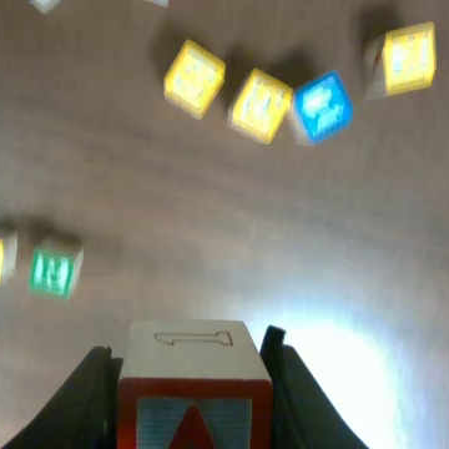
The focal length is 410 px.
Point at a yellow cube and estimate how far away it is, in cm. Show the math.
Position in the image: (261, 107)
Edges: (247, 132), (275, 80)
Span in the image = √((275 − 247)² + (132 − 80)²) = 59 px
Actual span ≈ 3.8 cm
Distance = focal length × actual span / span in the image = 410 × 3.8 / 59 = 26.4 cm
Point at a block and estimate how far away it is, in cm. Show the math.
Position in the image: (193, 379)
Edges: (119, 384), (271, 384)
Span in the image = 271 − 119 = 152 px
Actual span ≈ 2.8 cm
Distance = focal length × actual span / span in the image = 410 × 2.8 / 152 = 7.6 cm
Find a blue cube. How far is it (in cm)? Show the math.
Position in the image: (321, 112)
Edges: (307, 85), (332, 135)
Span in the image = √((332 − 307)² + (135 − 85)²) = 56 px
Actual span ≈ 3.7 cm
Distance = focal length × actual span / span in the image = 410 × 3.7 / 56 = 27.1 cm
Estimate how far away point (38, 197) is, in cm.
31.4
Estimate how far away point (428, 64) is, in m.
0.259
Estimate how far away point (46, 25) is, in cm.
28.7
